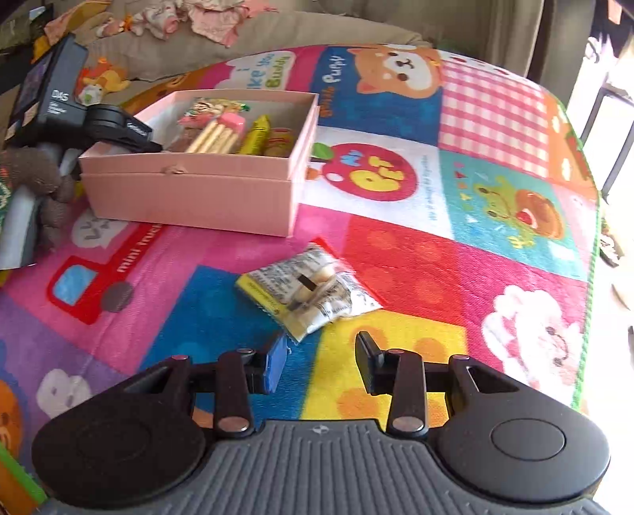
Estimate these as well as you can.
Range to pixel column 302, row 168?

24.7cm

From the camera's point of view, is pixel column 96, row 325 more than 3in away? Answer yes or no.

yes

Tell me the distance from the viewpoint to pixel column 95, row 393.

12.6cm

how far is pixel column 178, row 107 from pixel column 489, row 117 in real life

45.2cm

